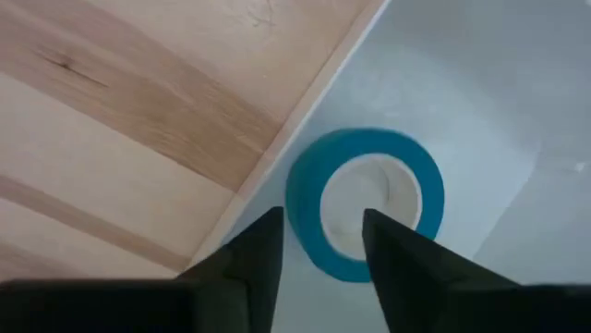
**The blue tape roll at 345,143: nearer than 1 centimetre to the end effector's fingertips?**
nope

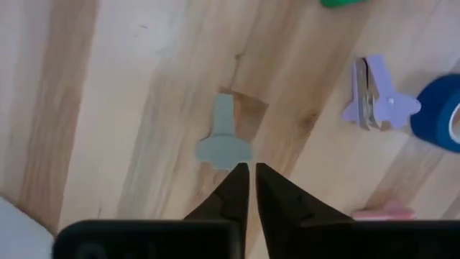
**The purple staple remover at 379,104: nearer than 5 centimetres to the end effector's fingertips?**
nope

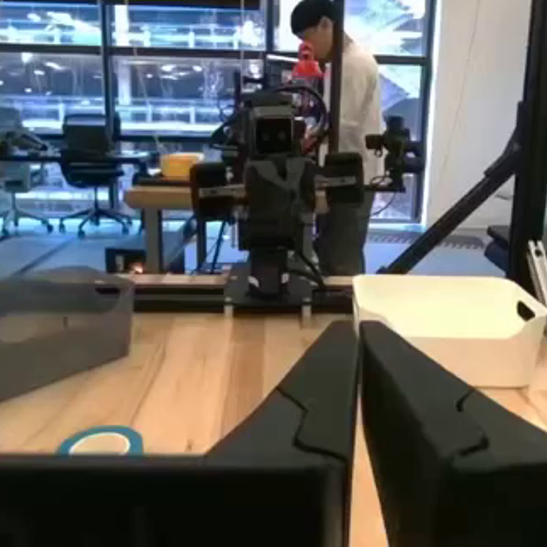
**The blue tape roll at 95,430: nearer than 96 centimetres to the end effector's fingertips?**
yep

